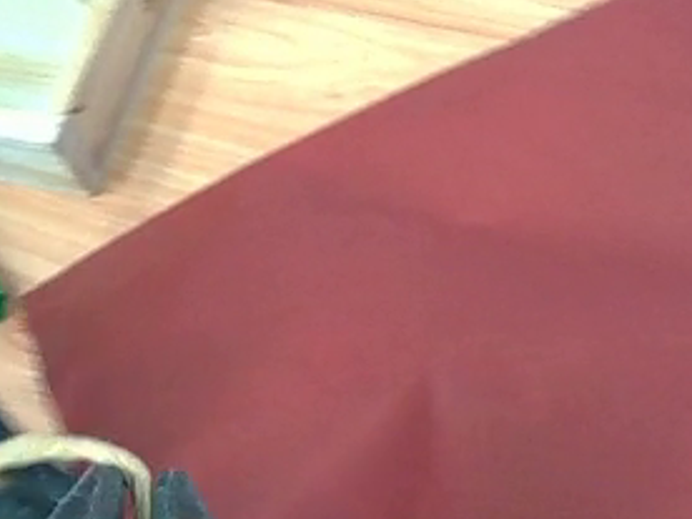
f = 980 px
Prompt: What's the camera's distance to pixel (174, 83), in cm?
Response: 53.5

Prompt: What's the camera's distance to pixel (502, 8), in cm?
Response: 51.8

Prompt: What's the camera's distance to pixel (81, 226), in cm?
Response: 50.3

